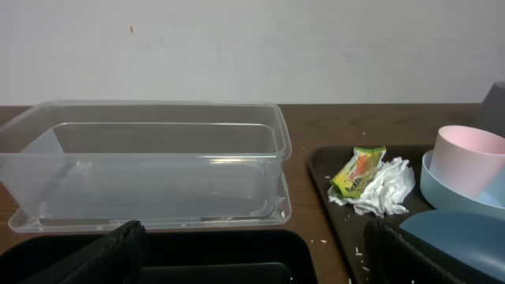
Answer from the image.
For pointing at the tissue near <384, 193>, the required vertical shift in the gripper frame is down.
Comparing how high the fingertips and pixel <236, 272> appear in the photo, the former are higher.
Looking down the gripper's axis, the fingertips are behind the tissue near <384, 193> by 19.0 centimetres.
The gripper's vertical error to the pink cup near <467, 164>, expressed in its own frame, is 8.0 centimetres down.
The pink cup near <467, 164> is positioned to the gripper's right.
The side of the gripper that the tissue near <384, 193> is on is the right.
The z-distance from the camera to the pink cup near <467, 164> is 29.4 centimetres.
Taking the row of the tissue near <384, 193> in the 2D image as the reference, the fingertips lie below it.
